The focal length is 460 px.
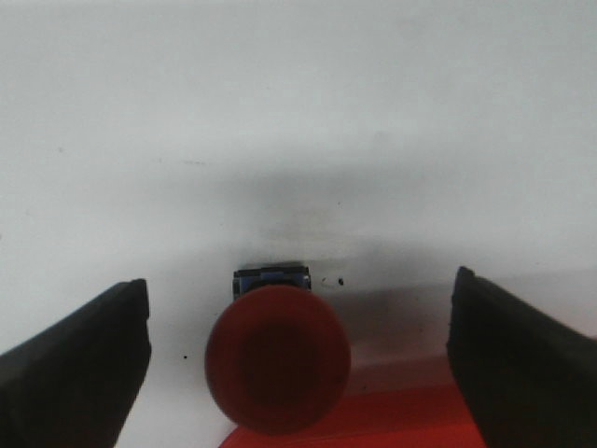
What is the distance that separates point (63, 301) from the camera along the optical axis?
0.620 ft

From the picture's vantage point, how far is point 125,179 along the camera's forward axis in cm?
19.4

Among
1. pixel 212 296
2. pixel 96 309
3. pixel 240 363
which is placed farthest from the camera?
pixel 212 296

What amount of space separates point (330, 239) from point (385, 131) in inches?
2.13

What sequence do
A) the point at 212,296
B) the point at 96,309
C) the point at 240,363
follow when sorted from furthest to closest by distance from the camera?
the point at 212,296 > the point at 240,363 > the point at 96,309

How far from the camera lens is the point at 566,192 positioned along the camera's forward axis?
0.208 m

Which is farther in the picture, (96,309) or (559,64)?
(559,64)

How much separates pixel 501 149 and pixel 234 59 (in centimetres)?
12.5

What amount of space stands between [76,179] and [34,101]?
0.122 ft

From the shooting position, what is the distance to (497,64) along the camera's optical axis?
20.9 cm

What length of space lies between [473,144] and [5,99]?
0.662 ft

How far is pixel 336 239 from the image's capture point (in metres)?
0.198

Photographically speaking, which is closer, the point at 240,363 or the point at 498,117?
the point at 240,363

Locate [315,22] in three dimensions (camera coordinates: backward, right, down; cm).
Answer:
(-20.4, 0.7, -8.0)

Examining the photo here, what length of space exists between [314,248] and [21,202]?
0.403 feet

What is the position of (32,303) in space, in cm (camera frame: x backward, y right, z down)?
(-18.8, -10.9, 4.1)

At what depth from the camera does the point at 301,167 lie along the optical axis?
20.0 centimetres

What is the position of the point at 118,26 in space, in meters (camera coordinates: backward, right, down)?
(-0.198, -0.077, -0.076)

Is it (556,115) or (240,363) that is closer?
(240,363)

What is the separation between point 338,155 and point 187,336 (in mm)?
100

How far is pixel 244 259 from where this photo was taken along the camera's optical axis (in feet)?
0.642

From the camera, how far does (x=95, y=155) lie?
0.635 ft

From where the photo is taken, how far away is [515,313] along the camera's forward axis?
8.7cm
